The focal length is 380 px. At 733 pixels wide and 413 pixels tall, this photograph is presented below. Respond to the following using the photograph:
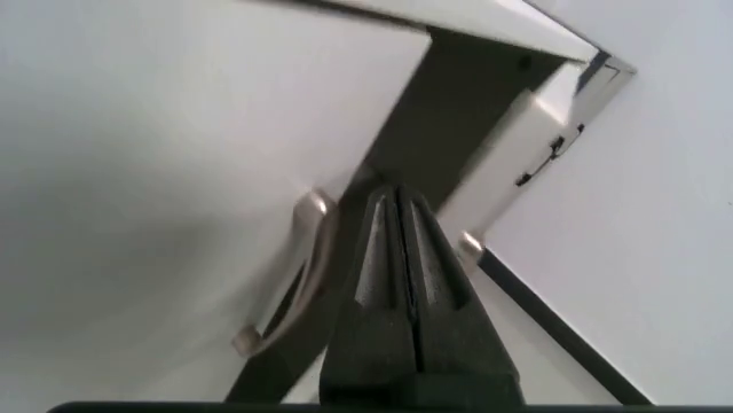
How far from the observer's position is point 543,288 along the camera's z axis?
2.864 feet

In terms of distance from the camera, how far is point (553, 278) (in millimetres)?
872

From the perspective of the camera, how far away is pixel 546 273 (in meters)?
0.871
